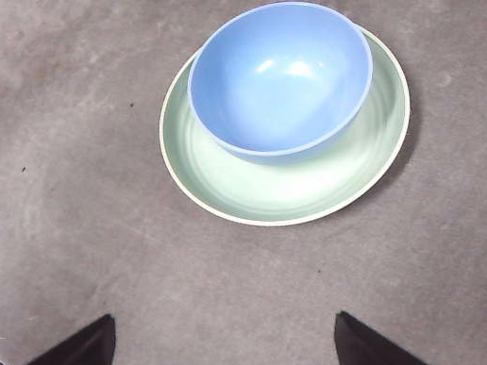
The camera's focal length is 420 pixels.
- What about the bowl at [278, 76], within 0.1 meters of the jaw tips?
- nope
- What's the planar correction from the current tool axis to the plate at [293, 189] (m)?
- right: 0.055 meters and down: 0.025 meters
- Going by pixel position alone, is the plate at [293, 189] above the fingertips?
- yep
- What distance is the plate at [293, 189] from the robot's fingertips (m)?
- 0.233 meters
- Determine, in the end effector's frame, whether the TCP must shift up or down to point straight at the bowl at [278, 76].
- up
